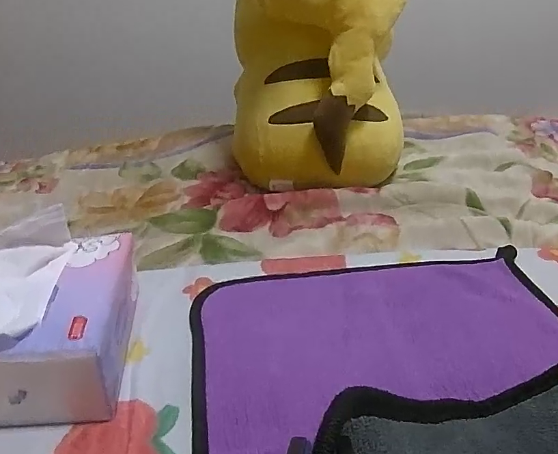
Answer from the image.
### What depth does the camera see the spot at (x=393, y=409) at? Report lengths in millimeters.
155 millimeters

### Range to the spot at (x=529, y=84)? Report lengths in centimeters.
172.6 centimeters

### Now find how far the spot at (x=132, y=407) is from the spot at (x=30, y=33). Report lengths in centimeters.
153.0 centimeters

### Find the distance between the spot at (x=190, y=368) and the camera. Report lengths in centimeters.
32.7 centimeters

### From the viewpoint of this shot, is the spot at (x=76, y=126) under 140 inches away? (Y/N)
Y

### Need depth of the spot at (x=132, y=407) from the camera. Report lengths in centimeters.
29.5 centimeters

